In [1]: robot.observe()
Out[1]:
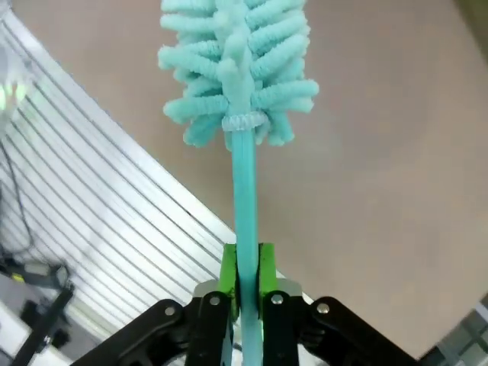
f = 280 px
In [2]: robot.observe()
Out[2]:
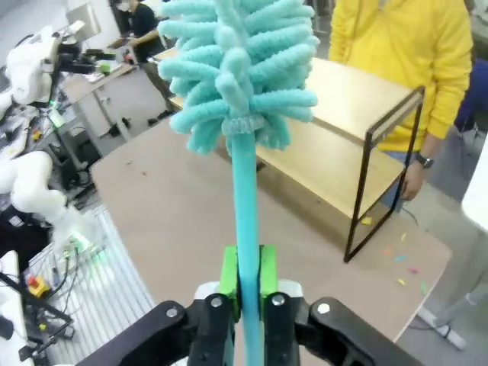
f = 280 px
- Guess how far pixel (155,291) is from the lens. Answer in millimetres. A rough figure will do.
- ~629 millimetres
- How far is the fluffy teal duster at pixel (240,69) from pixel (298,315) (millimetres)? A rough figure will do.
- ~93 millimetres
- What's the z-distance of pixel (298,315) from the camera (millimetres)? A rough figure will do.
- ~94 millimetres
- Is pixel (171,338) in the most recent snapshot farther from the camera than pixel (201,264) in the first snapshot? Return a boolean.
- false
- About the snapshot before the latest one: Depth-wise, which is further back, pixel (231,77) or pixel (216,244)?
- pixel (216,244)
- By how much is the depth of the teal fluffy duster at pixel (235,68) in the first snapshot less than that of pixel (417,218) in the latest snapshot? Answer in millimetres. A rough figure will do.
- 1318 millimetres
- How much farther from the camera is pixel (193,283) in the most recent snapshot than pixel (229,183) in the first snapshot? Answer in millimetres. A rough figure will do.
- 346 millimetres
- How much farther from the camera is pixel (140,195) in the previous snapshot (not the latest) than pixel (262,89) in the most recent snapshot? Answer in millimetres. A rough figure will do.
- 323 millimetres
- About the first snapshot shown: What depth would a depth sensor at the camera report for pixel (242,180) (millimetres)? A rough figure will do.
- ~113 millimetres
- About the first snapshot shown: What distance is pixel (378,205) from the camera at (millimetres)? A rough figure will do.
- ~297 millimetres
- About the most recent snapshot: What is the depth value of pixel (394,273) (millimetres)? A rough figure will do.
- ~532 millimetres
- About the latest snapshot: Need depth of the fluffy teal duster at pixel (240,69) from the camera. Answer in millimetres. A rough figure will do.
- ~95 millimetres
